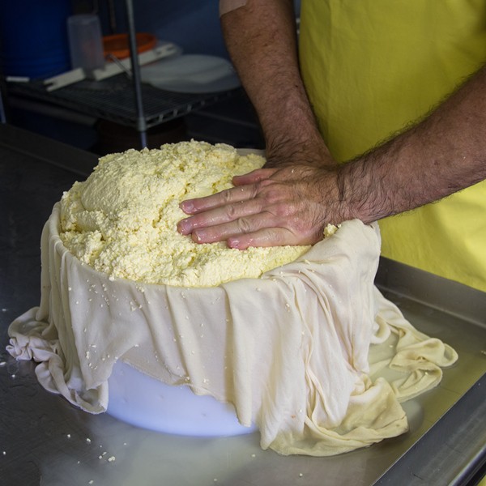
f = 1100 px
Work out how much farther the orange plastic object at (x=122, y=44) lies from the camera than the draped cloth at (x=241, y=343) does.
A) 1.75m B) 1.06m

A)

Work out how much farther the point at (x=74, y=57) lies from the camera than the cheese curd at (x=152, y=214) does.
A) 1.64m B) 3.00m C) 5.52m D) 0.89m

A)

Work out how much farther the point at (x=39, y=36) lies from the camera than the point at (x=3, y=321) does.
A) 6.66m B) 3.04m C) 1.39m D) 14.60m

C)

How far from the cheese curd at (x=152, y=214) is the white plastic container at (x=168, y=407)?
A) 0.16m B) 0.24m C) 0.48m D) 0.34m

B)

Distance from camera to the white plastic container: does it exceed 0.7m?
A) No B) Yes

B)

How far from the orange plastic object at (x=122, y=44) is the draped cloth at (x=241, y=343)?
A) 1.12m B) 0.66m C) 1.89m

C)

